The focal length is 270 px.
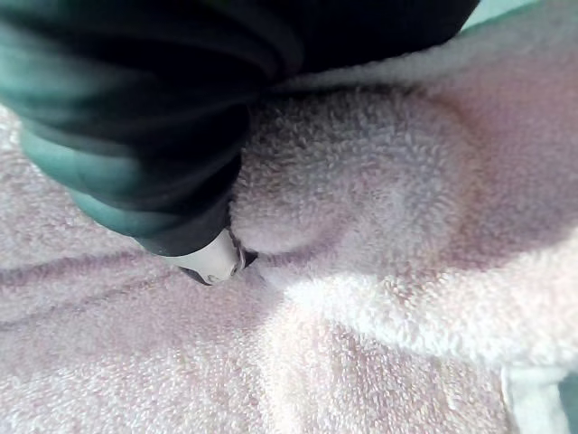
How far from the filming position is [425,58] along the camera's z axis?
3.34 inches

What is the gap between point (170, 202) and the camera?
0.069m

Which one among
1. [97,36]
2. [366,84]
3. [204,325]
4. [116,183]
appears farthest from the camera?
[204,325]

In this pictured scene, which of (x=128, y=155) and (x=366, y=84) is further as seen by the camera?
(x=366, y=84)

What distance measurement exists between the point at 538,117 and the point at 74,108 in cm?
14.7

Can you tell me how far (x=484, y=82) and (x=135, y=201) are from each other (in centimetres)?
11.7

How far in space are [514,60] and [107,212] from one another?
0.457ft

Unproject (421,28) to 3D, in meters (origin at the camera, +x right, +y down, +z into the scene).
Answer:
(0.032, -0.045, 0.061)

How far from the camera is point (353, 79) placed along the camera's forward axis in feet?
0.271

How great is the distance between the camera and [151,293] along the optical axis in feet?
0.346

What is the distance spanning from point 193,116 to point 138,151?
13 millimetres

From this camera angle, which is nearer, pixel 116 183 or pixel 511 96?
pixel 116 183

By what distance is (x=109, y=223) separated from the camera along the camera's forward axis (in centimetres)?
7.3

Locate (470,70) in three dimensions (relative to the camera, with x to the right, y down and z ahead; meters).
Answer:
(0.063, -0.052, 0.091)

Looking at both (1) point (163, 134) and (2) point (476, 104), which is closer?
(1) point (163, 134)

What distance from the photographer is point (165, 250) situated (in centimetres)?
8.0

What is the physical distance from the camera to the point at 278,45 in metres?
0.047

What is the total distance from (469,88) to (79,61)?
4.42 inches

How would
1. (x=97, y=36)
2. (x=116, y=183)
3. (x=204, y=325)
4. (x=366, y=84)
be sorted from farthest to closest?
(x=204, y=325)
(x=366, y=84)
(x=116, y=183)
(x=97, y=36)

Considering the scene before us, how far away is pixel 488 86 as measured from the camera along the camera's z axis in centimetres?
9.5

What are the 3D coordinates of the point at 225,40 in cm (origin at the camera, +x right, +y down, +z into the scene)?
(-0.9, -2.9, 4.3)

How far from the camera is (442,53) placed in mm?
84
